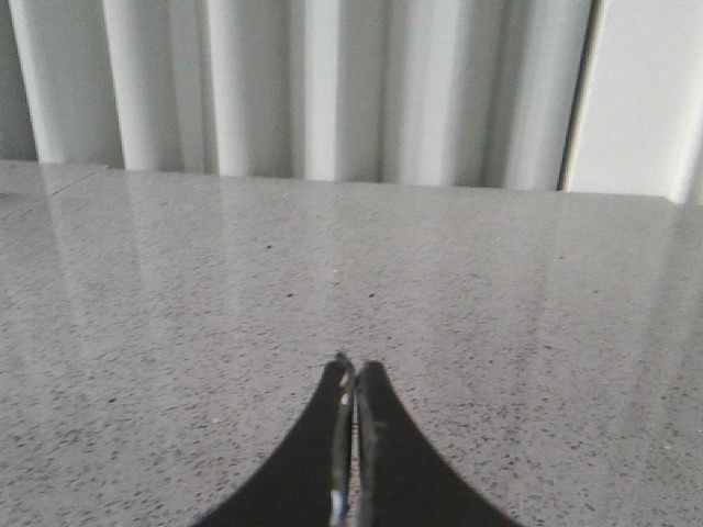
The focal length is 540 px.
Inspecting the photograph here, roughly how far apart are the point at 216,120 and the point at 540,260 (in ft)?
1.385

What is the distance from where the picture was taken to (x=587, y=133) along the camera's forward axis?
60.4 centimetres

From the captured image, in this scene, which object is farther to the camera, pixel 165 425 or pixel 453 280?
pixel 453 280

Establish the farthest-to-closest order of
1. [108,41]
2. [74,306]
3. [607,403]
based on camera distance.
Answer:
[108,41] > [74,306] > [607,403]

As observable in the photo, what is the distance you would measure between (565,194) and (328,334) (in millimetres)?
395

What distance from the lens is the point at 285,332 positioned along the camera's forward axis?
349mm

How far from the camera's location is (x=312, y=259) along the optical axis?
45.0cm

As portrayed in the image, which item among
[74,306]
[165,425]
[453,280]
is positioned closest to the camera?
[165,425]

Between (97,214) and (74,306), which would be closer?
(74,306)

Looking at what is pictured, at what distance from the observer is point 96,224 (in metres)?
0.514

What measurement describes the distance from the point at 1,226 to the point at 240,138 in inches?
10.74

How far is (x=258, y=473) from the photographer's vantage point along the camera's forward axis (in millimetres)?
73

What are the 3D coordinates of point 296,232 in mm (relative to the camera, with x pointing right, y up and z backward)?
(-56, 19, -506)

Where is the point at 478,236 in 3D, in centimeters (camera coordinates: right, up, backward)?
(11.5, 1.4, -50.5)

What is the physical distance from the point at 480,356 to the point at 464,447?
3.11 inches

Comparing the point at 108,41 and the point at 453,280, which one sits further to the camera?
the point at 108,41

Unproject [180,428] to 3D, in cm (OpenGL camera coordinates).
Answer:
(-8.6, -8.7, -26.8)

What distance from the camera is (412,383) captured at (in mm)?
303

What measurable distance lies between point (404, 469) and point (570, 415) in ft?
0.781

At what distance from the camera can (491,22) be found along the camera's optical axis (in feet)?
1.924

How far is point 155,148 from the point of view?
2.266 ft

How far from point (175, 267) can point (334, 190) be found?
0.242m

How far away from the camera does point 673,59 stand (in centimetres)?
55.6
